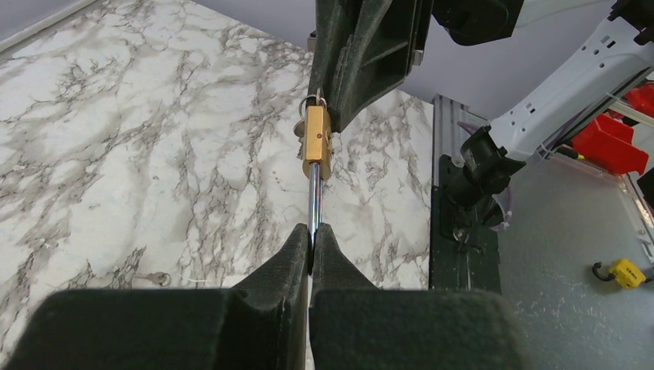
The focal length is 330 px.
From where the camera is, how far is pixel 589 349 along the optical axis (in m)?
0.51

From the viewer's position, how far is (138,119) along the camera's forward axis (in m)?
0.50

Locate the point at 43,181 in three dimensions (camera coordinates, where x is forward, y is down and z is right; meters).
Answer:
(0.404, -0.009, -0.350)

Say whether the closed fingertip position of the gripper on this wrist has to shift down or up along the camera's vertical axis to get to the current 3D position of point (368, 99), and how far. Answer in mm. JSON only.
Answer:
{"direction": "up", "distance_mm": 70}

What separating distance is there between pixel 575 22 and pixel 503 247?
1.496 feet

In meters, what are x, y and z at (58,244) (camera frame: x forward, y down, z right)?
(0.369, 0.062, -0.302)

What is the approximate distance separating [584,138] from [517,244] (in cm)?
46.1

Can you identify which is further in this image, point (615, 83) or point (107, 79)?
point (107, 79)

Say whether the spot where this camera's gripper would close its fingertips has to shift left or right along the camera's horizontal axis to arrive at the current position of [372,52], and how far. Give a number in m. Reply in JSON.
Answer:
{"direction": "right", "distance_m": 0.030}

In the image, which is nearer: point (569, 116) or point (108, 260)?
point (108, 260)

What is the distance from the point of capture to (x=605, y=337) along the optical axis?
0.54 m

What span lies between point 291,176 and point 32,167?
1.080ft

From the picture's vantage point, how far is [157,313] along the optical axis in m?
0.03

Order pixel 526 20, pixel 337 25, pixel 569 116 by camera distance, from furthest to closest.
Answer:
pixel 569 116 → pixel 526 20 → pixel 337 25

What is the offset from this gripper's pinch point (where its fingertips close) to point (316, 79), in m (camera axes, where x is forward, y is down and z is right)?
(0.017, -0.073, 0.001)

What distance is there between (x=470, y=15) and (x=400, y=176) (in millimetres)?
361

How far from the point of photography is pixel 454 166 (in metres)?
0.67

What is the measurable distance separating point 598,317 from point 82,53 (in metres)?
0.97

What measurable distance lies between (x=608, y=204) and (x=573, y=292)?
336 mm

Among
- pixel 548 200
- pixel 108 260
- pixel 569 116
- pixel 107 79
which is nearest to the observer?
pixel 108 260

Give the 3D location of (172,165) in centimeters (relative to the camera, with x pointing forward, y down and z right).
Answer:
(47.3, -3.3, -22.4)

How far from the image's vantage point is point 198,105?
556 millimetres

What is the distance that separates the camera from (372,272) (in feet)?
1.56

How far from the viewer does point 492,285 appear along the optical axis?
0.52 meters

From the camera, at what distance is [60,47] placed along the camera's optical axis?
0.54 m

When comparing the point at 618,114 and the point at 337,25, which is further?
the point at 618,114

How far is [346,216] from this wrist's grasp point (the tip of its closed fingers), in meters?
0.37
